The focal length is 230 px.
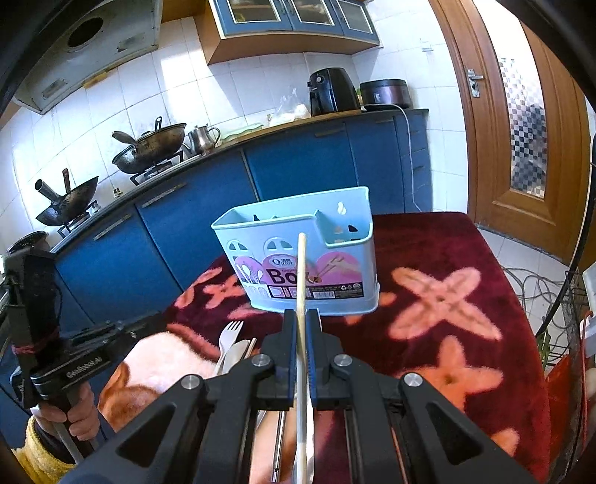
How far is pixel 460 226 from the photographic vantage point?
14.22 inches

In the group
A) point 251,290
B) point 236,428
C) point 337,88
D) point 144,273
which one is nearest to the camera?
point 236,428

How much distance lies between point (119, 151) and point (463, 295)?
1.334 m

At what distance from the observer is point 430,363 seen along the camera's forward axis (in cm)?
18.0

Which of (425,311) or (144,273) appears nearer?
(425,311)

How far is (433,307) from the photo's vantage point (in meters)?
0.240

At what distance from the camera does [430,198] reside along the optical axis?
1403 millimetres

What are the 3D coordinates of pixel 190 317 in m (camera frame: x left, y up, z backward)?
(0.179, -0.098, -0.341)

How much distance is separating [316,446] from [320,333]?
5.35 inches

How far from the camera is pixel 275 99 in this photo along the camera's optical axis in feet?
3.623

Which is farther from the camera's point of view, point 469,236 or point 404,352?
point 469,236

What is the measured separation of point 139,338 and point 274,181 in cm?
70.2

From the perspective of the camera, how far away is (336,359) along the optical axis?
8.0cm

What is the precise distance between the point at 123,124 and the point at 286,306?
3.900 ft

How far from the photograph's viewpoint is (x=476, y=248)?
299 mm

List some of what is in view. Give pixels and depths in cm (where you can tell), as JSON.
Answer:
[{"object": "wire rack", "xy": [570, 328]}, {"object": "wooden chopstick", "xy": [302, 276], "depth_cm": 14.0}]

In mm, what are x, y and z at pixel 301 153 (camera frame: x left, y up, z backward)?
(-9, 386, -783)

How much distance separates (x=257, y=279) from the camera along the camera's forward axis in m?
0.295
